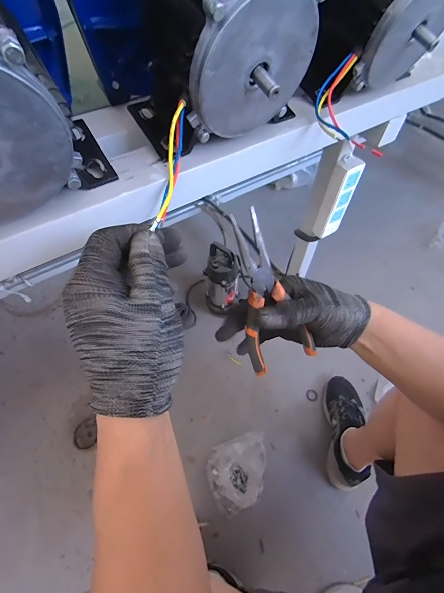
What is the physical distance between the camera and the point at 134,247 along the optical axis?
208 millimetres

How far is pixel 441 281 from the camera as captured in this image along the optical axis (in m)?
1.070

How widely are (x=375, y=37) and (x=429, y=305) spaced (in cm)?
99.4

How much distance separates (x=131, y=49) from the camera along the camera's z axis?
0.314 meters

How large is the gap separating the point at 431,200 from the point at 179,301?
3.826 ft

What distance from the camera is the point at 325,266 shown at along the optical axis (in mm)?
1143

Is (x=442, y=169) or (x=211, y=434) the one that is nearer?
(x=211, y=434)

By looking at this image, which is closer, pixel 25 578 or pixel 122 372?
pixel 122 372

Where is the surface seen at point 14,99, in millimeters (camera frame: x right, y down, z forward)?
(-119, -113, 166)

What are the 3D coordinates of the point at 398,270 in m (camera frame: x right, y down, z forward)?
(0.658, -0.095, 1.080)

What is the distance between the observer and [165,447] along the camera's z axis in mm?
212

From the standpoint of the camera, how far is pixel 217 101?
0.249 meters

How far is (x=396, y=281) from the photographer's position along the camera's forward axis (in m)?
1.078

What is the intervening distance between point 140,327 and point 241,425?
761 millimetres

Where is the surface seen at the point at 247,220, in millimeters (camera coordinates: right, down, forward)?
(119, -346, 1333)

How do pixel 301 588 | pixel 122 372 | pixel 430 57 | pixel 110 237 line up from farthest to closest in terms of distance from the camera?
pixel 301 588 → pixel 430 57 → pixel 110 237 → pixel 122 372

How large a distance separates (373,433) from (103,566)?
51.0cm

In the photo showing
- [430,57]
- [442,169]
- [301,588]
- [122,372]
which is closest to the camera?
[122,372]

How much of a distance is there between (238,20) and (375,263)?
1057mm

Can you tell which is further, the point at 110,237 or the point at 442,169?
the point at 442,169

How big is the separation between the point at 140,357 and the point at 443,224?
145.1cm

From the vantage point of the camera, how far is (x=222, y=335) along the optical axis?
0.351 meters

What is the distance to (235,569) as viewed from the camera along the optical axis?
2.237 ft
